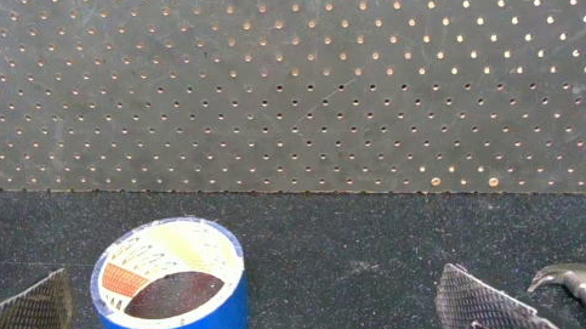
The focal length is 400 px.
Question: Where would the tape roll land, top or bottom, once the image is given a quarter-turn clockwise?
[A] top
[B] bottom
Answer: A

Question: If you kept only the pixel columns with index above width / 2, would the tape roll still be visible?
[A] no
[B] yes
Answer: A

